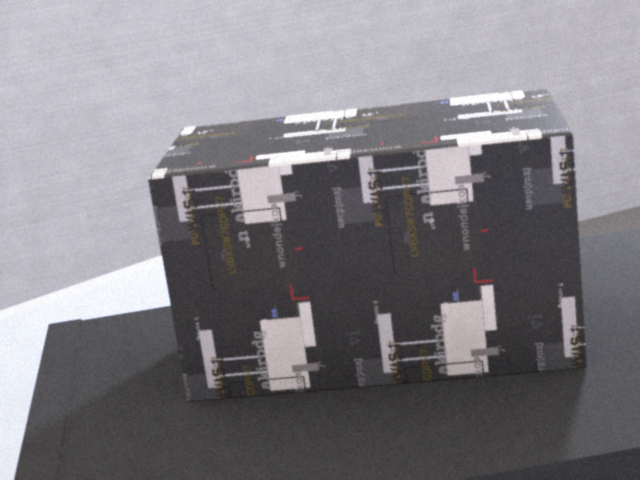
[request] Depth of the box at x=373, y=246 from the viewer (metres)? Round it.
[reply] 0.4
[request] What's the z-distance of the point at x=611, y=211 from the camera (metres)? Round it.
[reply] 4.0
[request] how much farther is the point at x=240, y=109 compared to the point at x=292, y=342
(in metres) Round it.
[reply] 3.0
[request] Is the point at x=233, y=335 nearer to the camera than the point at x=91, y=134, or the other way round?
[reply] point at x=233, y=335
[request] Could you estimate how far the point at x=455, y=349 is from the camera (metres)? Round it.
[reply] 0.4
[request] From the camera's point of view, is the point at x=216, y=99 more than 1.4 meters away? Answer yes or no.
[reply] yes
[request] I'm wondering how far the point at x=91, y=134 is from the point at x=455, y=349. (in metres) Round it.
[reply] 3.0
